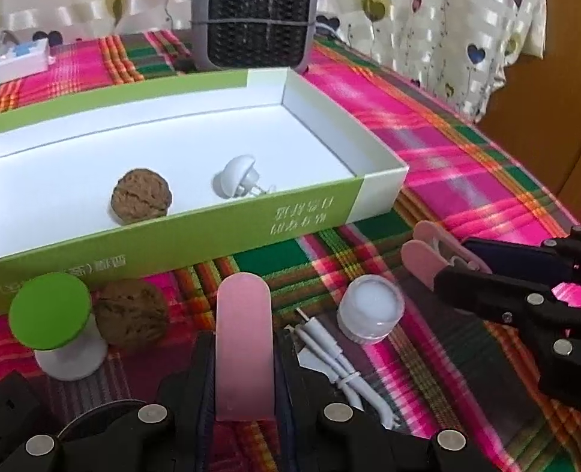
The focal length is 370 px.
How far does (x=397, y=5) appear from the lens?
63.0cm

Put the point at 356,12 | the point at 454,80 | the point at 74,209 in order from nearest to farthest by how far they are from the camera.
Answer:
the point at 74,209
the point at 356,12
the point at 454,80

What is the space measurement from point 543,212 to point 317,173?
0.218 m

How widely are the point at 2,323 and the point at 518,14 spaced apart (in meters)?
1.047

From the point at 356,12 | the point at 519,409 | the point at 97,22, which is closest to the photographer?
the point at 519,409

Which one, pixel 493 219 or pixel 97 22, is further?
pixel 97 22

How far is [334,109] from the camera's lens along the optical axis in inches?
9.82

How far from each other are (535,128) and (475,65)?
247 millimetres

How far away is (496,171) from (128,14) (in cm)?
50.9

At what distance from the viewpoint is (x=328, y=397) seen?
0.087 m

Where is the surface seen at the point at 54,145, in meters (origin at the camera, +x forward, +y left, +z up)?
(0.220, 0.166, 0.067)

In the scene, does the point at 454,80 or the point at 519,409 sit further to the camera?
the point at 454,80

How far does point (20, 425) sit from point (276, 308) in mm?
117

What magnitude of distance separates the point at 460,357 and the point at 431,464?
0.368ft

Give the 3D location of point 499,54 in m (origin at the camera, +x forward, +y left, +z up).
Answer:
(0.726, -0.529, 0.442)

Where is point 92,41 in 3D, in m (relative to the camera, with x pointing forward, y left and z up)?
(0.410, 0.266, 0.276)

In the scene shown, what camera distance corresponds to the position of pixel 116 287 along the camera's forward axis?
0.129 metres

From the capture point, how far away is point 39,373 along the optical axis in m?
0.116

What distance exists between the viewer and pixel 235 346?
106 millimetres

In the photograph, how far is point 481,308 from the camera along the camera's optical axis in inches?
5.23

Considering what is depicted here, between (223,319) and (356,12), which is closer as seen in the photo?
(223,319)

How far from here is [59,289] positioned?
11.5 centimetres

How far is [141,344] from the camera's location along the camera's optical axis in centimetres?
12.8
